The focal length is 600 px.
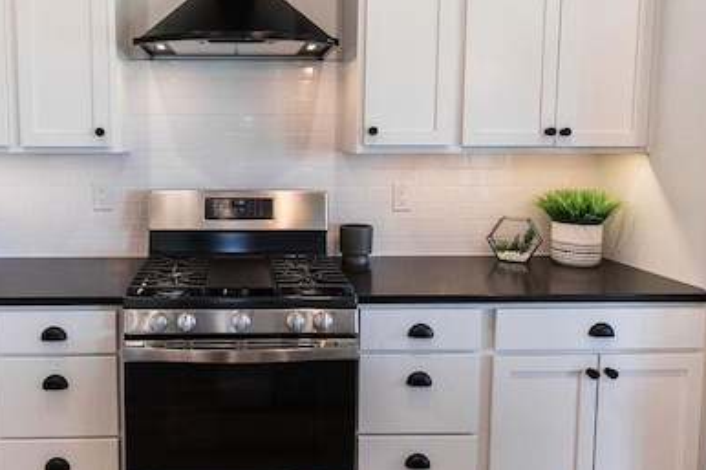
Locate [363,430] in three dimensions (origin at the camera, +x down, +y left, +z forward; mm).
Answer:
(665, -25, 2133)

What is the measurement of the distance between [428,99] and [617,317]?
3.30 feet

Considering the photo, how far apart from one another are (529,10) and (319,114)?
0.92 m

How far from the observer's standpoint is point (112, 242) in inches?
98.8

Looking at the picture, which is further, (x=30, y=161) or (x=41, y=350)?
(x=30, y=161)

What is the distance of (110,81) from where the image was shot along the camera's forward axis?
6.95 feet

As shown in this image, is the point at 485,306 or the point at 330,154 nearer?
the point at 485,306

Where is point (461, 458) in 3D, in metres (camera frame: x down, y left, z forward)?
(0.77, -0.37, 2.21)

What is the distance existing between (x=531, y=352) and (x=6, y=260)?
6.91ft

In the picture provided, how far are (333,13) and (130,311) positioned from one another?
1.47 meters

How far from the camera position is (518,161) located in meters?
2.71

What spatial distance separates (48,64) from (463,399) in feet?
6.30

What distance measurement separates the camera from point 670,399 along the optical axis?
7.44ft

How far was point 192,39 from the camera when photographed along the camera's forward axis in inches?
77.5

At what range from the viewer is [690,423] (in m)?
2.28

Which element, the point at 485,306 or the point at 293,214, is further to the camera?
the point at 293,214

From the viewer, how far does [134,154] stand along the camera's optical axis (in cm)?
247

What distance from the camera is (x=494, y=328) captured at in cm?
215

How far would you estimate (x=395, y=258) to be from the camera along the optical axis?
2.65 m

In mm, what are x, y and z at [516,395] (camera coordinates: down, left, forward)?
(545, -551, 2193)

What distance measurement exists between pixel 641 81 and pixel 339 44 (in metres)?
1.17
